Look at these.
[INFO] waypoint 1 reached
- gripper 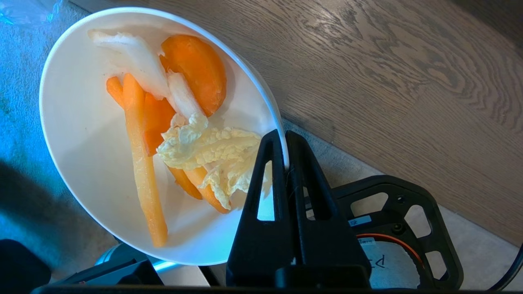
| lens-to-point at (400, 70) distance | 0.65 m |
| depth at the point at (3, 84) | 0.74 m |
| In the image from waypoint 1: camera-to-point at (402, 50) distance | 0.63 m |
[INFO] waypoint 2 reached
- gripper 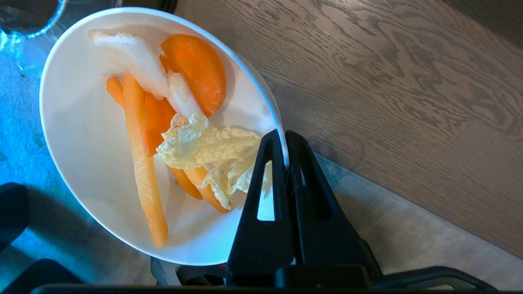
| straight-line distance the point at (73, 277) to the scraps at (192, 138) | 1.33 m |
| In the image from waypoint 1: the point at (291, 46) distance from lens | 0.65 m |
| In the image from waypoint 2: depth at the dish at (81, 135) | 0.13 m |
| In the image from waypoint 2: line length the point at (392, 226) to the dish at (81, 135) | 0.85 m |
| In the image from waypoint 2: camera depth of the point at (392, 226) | 0.79 m |
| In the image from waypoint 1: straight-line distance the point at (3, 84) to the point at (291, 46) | 0.82 m |
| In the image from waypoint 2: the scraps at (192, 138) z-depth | 0.11 m |
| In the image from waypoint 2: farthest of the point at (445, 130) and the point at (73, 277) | the point at (73, 277) |
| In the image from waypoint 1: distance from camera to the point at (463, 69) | 0.64 m |
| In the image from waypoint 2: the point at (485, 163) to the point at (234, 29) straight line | 0.71 m |
